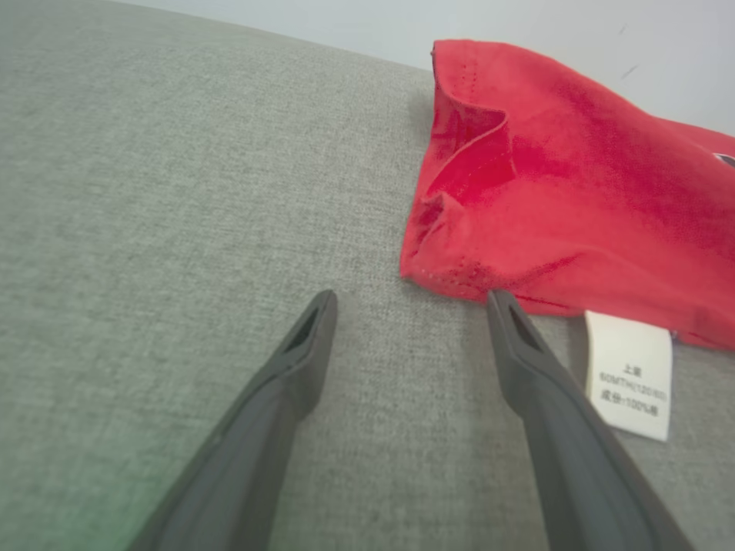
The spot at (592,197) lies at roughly 14.6 centimeters from the camera.
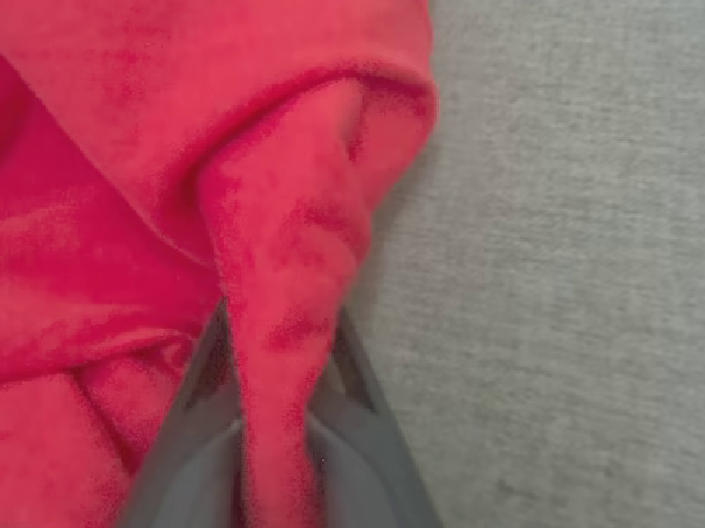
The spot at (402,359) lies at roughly 10.4 centimeters from the camera.
